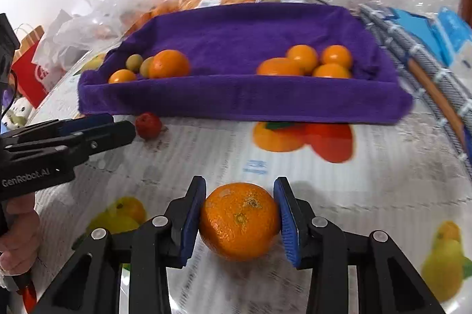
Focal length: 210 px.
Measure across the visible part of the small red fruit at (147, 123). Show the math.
Physical size ≈ 2.5 cm
Edges: (142, 113), (155, 139)
Apparent size = √((155 − 142)² + (139 − 113)²) = 29 px
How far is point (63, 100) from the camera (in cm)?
26.0
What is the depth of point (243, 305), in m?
0.085
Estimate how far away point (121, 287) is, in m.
0.091
